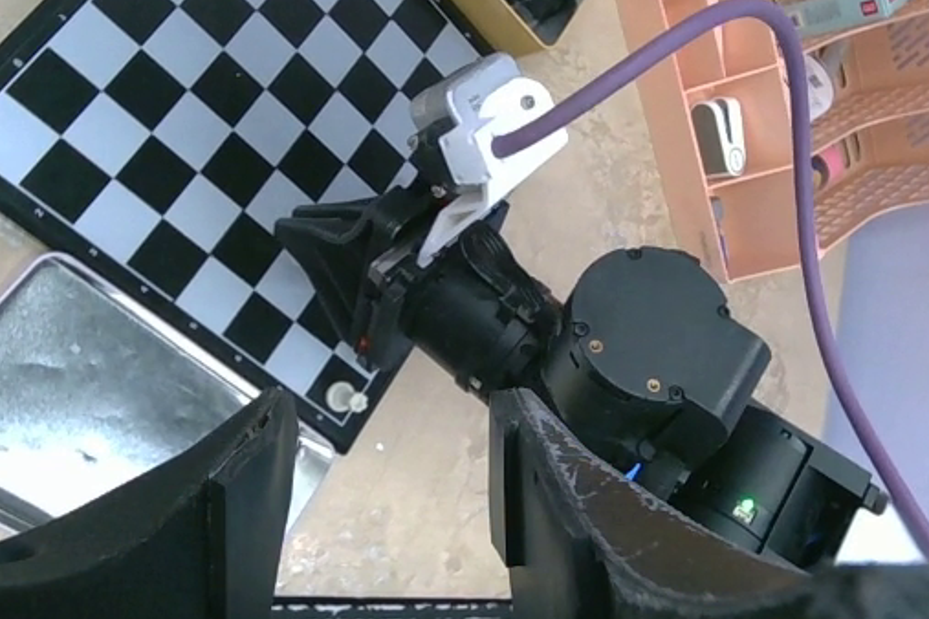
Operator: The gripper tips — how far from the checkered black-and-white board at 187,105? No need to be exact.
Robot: Approx. 0.33 metres.
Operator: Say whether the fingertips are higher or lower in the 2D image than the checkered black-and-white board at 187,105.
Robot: Lower.
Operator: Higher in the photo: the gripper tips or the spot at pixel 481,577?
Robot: The gripper tips.
